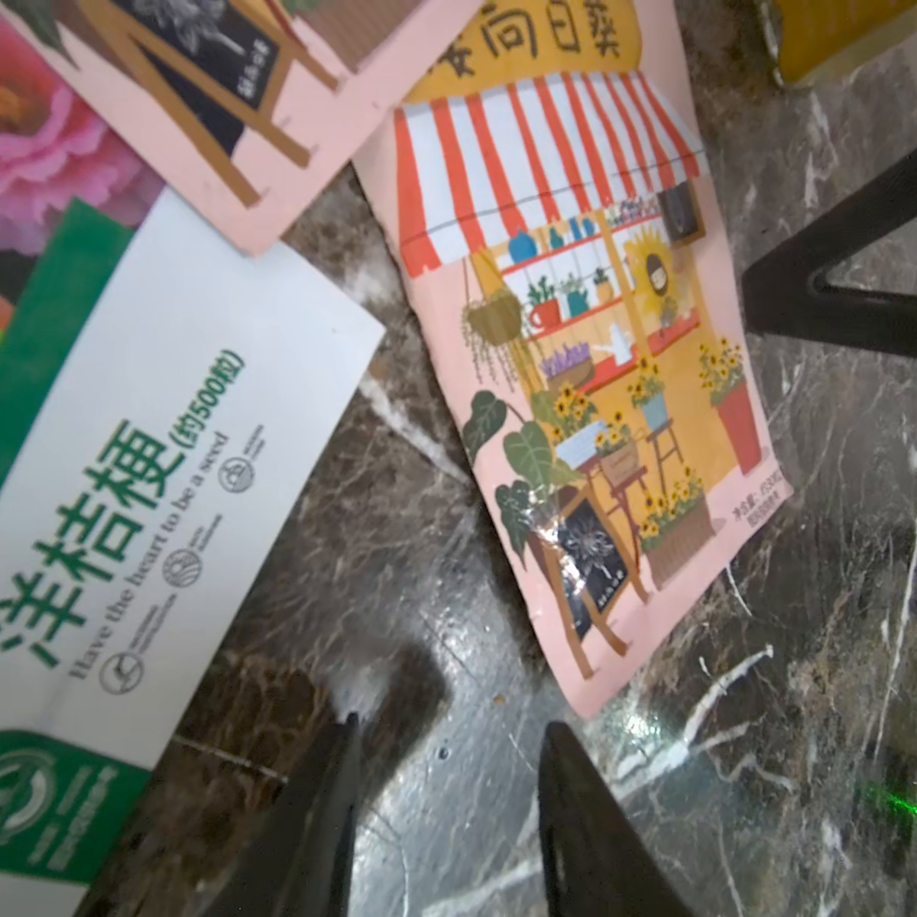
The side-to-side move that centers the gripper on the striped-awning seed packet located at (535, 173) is 2.1 cm right.
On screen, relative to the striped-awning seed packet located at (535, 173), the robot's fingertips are lower.
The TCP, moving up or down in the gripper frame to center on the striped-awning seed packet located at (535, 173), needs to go 8.9 cm up.
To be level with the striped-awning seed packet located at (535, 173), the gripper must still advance 7.4 cm.
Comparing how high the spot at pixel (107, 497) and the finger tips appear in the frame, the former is higher.
